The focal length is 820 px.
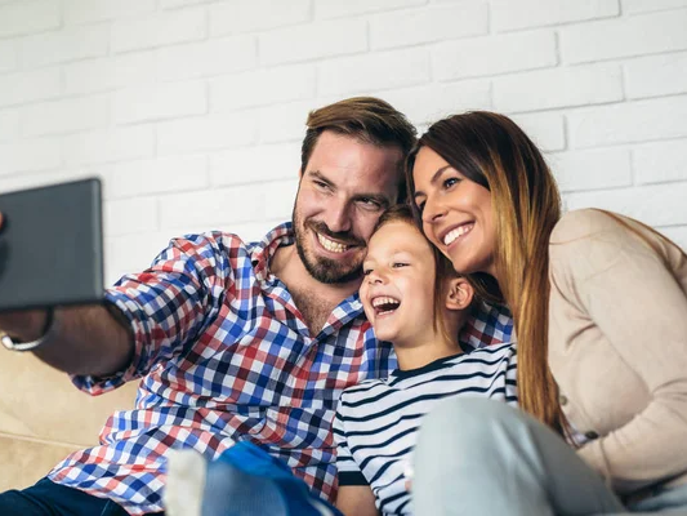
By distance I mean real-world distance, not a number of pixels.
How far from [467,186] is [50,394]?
100 cm

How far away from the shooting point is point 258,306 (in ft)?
5.36

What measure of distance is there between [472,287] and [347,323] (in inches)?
10.5

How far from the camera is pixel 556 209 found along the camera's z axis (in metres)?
1.43

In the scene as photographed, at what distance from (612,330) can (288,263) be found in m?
0.86

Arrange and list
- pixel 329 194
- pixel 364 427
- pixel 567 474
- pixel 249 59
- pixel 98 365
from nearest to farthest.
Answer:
pixel 567 474 → pixel 98 365 → pixel 364 427 → pixel 329 194 → pixel 249 59

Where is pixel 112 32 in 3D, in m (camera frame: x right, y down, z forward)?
(-0.63, -0.61, 2.23)

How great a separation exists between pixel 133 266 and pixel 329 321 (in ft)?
2.48

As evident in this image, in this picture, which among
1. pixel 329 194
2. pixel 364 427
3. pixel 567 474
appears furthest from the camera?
pixel 329 194

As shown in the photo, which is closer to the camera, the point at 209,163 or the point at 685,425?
the point at 685,425

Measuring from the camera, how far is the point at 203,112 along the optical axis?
213 centimetres

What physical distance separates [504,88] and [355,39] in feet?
1.29

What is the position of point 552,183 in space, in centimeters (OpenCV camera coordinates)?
(38, -13, 147)

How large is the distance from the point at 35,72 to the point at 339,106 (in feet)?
3.31

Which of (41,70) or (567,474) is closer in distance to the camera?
(567,474)

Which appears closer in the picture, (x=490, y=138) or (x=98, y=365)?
(x=98, y=365)

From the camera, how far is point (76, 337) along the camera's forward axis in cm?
112

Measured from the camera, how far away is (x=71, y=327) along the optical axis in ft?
3.63

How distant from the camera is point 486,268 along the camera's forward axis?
1500 millimetres

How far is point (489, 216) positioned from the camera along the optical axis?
1.43 meters

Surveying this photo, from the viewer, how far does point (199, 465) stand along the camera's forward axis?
0.88 m

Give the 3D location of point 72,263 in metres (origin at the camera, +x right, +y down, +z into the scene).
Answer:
(-0.27, 0.01, 0.82)

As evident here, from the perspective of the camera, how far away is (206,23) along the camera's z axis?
2.15 m
